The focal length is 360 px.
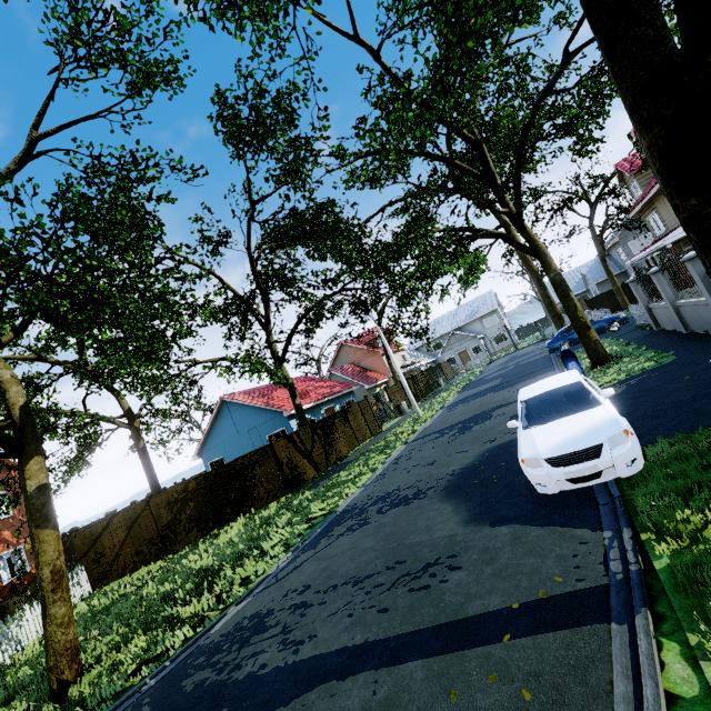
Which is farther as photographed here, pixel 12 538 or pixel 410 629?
pixel 12 538

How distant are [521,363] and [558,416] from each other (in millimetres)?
22968

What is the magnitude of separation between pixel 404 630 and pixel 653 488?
3657 mm

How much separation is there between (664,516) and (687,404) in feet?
13.0

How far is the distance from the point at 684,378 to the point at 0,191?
44.3 ft

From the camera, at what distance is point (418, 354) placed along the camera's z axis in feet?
184

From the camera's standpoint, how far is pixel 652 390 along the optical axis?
27.5ft

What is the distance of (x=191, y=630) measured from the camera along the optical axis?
269 inches

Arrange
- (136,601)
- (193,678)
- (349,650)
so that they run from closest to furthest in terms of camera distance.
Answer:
(349,650)
(193,678)
(136,601)

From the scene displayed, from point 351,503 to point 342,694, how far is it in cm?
703

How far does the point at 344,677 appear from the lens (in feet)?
13.1

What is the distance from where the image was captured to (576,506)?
5.29 metres

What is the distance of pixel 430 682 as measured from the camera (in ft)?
11.3

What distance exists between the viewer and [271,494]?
15.8 m

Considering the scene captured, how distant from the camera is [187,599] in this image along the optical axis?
826cm

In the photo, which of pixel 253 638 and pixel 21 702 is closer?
pixel 253 638

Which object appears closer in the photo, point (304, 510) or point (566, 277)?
point (304, 510)

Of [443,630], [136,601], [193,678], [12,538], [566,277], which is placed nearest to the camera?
[443,630]

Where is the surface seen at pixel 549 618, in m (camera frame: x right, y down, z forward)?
(1.94, 2.63, 3.56)

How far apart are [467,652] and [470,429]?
10.2 meters

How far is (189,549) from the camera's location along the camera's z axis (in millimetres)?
13617

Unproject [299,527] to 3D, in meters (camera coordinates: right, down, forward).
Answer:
(-1.59, 4.87, 10.09)

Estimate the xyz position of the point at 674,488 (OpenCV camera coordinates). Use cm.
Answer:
(398, 165, 443)
